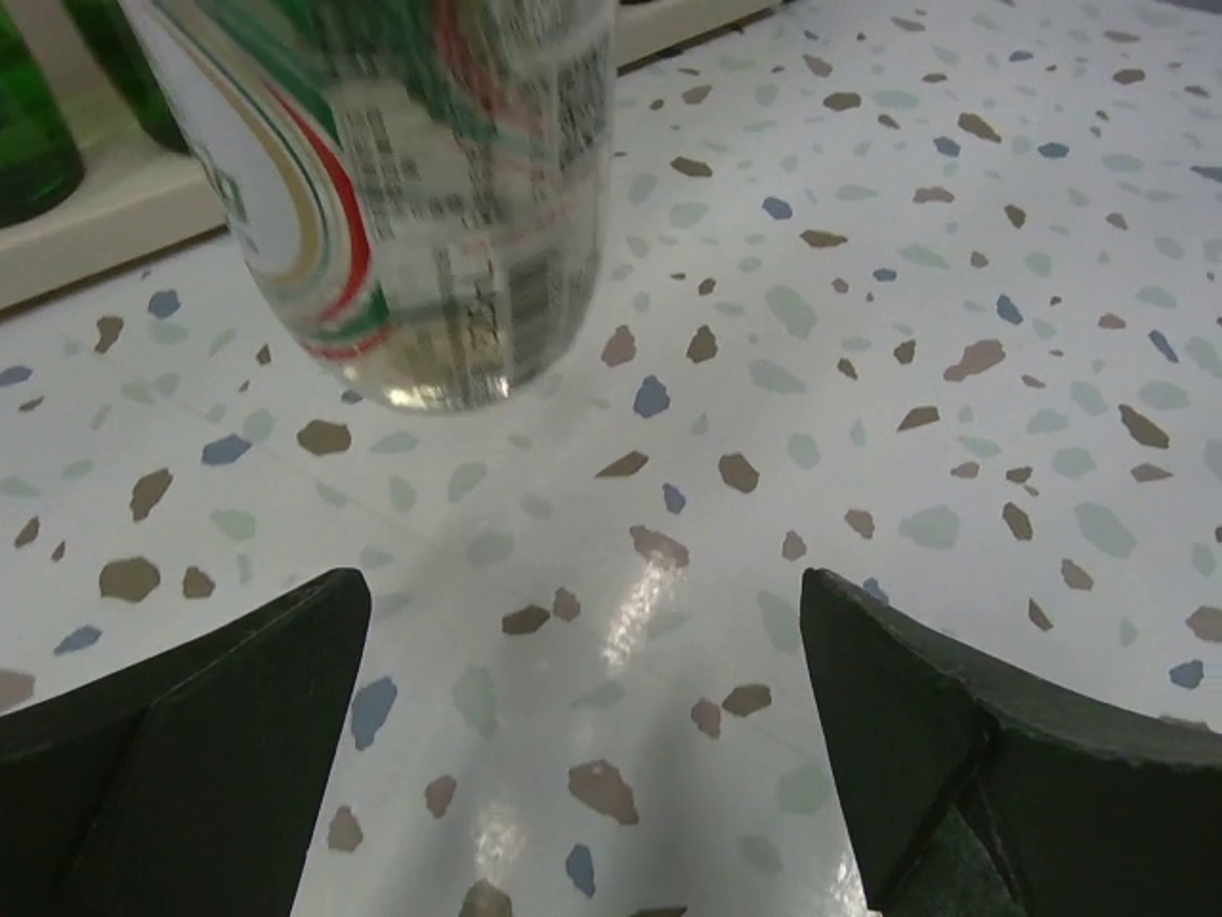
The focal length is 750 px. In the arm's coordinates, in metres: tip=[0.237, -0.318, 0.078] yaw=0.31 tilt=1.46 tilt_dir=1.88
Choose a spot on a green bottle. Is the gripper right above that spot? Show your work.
Green bottle: at (107, 46)
Going straight down, the gripper lands at: (597, 700)
Offset right in the image ≈ -0.172 m
Offset up in the image ≈ 0.204 m
Image right, in the arm's axes = (cos(yaw), sin(yaw)) = (cos(0.31), sin(0.31)) = (0.952, 0.305)
Image up, in the arm's axes = (-sin(yaw), cos(yaw)) = (-0.305, 0.952)
Move = offset right * image right + offset up * image up = -0.172 * (0.952, 0.305) + 0.204 * (-0.305, 0.952) = (-0.226, 0.142) m
Target = tip + move = (0.237, -0.318) + (-0.226, 0.142) = (0.011, -0.176) m
Length of the move = sqrt((-0.226)^2 + 0.142^2) = 0.267 m
Lined up (within 0.02 m)? 0.267 >= 0.02, so no
